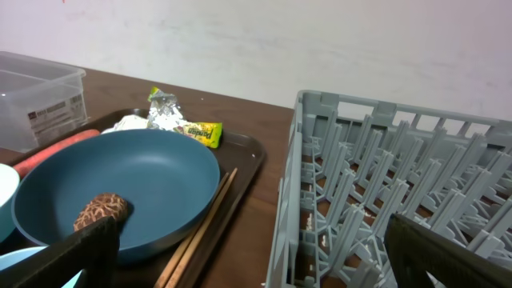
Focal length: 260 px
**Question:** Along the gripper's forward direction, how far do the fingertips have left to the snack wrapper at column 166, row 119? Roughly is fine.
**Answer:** 347 millimetres.

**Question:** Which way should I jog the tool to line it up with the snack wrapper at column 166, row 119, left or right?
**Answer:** Left.

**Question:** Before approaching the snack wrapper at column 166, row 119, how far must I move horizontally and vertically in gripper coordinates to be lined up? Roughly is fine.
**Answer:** Left 152 millimetres, down 77 millimetres.

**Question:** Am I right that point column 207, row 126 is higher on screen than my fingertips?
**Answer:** Yes.

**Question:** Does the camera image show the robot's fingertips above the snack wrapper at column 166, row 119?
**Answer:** No.

